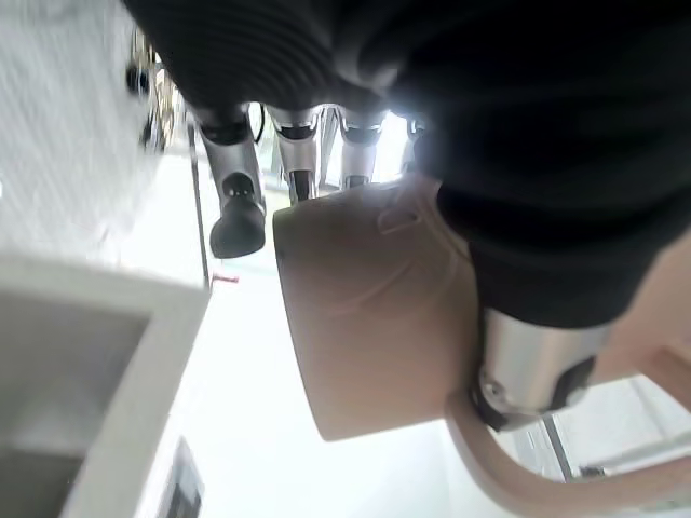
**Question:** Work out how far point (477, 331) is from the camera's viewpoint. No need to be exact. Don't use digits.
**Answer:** Three inches.

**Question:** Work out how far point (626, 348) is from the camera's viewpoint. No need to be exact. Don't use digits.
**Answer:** Four inches.

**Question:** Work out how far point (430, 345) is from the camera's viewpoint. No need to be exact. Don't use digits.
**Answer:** Four inches.

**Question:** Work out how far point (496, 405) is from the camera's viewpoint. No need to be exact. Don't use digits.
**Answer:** Three inches.

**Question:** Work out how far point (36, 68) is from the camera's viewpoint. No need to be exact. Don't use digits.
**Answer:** Thirty-five inches.

